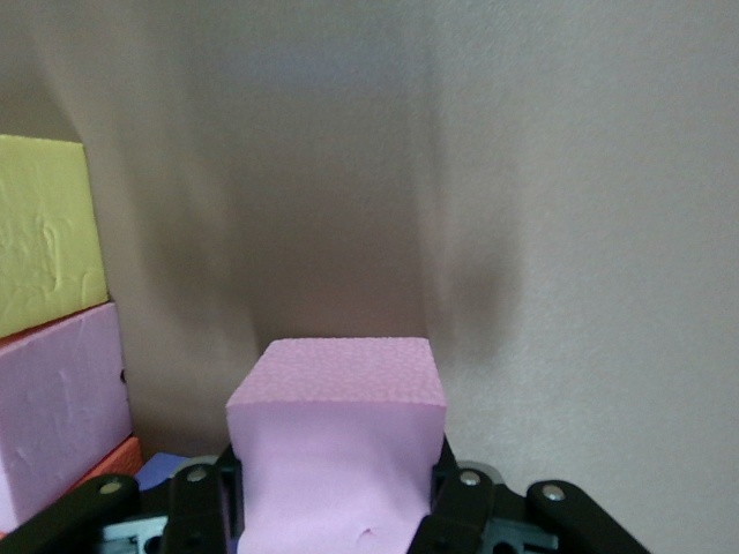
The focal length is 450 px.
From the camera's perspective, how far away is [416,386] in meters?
0.130

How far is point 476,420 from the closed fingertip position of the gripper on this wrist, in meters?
0.053

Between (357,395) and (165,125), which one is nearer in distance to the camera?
(357,395)

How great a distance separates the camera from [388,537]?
0.419 ft

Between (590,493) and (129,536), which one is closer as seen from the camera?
(129,536)

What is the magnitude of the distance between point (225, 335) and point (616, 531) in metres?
0.146

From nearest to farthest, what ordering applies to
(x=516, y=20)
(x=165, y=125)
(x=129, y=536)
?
(x=129, y=536), (x=516, y=20), (x=165, y=125)

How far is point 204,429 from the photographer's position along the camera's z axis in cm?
19.5

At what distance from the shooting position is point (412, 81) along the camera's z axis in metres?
0.151

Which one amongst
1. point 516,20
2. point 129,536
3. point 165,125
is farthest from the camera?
point 165,125

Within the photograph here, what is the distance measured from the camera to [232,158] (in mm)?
165

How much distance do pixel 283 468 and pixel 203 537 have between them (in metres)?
0.039

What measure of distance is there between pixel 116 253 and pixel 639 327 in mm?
204

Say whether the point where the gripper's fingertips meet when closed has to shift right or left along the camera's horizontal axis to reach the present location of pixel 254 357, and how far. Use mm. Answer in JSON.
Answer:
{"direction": "left", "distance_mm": 38}

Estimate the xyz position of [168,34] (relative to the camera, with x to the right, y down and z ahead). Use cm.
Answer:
(-7.3, -8.9, 15.8)

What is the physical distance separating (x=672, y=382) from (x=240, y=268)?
16.8 cm

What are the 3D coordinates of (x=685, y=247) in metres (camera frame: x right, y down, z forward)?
(0.107, -0.012, 0.152)

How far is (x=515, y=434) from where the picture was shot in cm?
17.6

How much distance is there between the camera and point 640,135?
146mm

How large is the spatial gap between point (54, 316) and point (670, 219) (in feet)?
0.712

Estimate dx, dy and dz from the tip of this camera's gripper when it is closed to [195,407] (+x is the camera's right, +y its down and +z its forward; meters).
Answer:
(-0.066, -0.008, 0.029)

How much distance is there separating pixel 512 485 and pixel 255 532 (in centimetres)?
10.6

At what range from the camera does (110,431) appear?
0.607ft

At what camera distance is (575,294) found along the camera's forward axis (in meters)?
0.161

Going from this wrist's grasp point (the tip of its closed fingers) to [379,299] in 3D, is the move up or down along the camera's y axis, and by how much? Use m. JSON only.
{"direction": "up", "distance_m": 0.056}

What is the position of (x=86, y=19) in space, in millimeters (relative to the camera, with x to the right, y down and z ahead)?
(-104, -95, 161)

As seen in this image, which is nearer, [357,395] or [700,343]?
[357,395]
